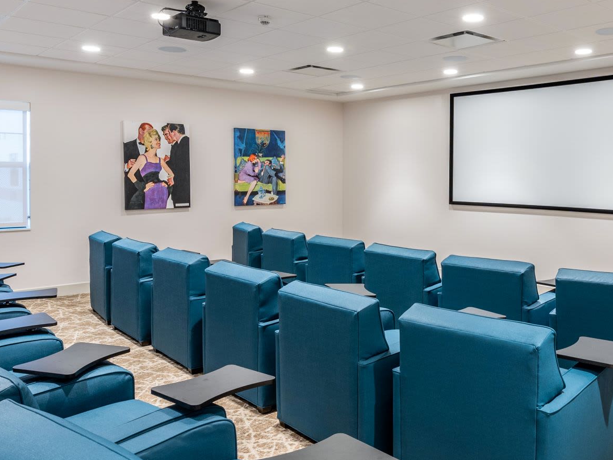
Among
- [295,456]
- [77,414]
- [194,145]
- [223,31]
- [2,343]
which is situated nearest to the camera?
[295,456]

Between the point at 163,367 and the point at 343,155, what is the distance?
6738 mm

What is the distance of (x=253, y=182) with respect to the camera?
9.79 m

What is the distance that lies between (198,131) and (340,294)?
21.7 feet

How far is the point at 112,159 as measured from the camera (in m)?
8.54

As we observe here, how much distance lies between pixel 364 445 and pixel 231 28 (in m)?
4.72

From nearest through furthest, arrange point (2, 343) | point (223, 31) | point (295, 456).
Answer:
point (295, 456) → point (2, 343) → point (223, 31)

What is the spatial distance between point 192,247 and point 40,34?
3.74 m

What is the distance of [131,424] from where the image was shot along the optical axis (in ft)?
7.15

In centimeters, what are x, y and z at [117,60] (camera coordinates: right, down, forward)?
(-210, -190, 751)

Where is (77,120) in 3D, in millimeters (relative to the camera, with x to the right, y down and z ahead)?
(-2822, -1348, 8298)

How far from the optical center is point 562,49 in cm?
622

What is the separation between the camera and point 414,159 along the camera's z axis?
960 centimetres

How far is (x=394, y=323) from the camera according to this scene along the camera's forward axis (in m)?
4.24

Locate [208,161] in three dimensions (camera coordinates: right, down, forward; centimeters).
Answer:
(-137, -97, 935)

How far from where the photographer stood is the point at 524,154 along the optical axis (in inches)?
313

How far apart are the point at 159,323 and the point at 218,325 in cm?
110

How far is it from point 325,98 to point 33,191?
4.65m

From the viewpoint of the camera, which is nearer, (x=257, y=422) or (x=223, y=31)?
(x=257, y=422)

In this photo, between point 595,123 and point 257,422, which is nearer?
point 257,422

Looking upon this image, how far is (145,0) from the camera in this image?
4995 millimetres

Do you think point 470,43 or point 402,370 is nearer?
point 402,370

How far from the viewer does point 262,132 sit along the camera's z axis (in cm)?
987
